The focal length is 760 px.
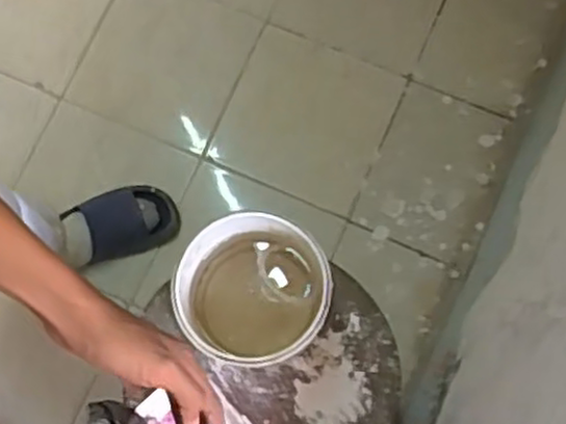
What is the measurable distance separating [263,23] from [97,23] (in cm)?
32.9

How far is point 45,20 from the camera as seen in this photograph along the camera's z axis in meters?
1.48

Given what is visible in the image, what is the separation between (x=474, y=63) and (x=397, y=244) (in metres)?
0.39

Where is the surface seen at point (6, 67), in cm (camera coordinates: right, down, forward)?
(-53.6, -28.2, 146.0)

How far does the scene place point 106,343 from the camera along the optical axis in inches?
19.92

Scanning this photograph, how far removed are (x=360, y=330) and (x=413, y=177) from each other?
1.854ft

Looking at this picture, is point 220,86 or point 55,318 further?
point 220,86

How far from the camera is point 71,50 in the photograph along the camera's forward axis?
4.824 feet

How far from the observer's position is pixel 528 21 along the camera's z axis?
150.6cm

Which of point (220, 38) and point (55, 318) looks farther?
point (220, 38)

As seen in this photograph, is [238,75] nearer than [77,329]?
No

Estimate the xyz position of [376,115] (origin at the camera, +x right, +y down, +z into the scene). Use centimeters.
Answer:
(17.6, -18.2, 143.5)

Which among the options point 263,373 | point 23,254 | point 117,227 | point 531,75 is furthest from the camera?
point 531,75

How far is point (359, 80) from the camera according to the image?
1.45 metres

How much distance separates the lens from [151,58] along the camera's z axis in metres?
1.47

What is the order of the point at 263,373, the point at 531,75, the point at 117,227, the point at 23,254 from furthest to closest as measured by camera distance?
the point at 531,75 > the point at 117,227 > the point at 263,373 > the point at 23,254

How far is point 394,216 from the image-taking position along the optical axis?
1.41 metres

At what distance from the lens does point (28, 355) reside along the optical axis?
1.31 metres

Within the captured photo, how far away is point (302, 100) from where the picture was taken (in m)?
1.45

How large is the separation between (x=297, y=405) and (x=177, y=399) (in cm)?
38.5

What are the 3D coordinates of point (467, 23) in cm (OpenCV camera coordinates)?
(36.2, -37.0, 149.0)

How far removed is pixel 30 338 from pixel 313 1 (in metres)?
0.83

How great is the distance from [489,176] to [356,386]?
2.203ft
